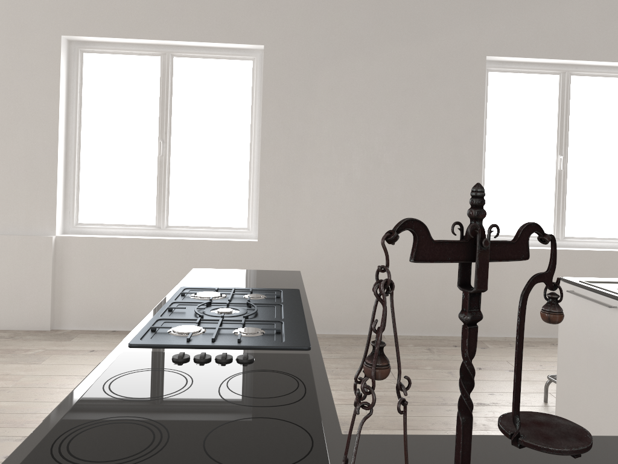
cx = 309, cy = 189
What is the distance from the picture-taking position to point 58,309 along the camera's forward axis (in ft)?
15.5

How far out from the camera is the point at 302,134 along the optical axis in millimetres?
4841

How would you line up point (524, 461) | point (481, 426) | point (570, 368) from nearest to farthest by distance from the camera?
point (524, 461) < point (570, 368) < point (481, 426)

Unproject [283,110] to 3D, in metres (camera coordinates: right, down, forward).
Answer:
(-0.23, -0.71, 4.83)

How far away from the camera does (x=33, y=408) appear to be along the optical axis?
3112 mm

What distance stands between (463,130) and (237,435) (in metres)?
4.35

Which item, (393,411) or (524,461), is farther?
(393,411)

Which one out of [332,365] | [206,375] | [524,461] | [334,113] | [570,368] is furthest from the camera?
[334,113]

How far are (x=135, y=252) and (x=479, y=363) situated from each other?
10.0 ft

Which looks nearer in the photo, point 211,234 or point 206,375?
point 206,375

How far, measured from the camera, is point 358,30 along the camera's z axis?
4.86 metres

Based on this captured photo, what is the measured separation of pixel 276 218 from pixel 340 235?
0.61 meters

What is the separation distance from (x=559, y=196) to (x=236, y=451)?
4966mm

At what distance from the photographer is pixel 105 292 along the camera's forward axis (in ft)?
15.6

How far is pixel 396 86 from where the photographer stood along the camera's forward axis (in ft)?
16.0

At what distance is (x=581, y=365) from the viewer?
2748 millimetres

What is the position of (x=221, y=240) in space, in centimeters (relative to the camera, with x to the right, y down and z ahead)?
(-79, 46, 482)

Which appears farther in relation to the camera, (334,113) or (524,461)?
(334,113)

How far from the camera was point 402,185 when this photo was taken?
4902mm

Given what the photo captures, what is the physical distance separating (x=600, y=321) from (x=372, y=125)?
2.72 metres

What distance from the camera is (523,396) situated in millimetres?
3541

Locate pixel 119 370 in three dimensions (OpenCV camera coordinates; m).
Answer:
(-0.46, 0.44, 1.29)

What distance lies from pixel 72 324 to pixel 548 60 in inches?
197
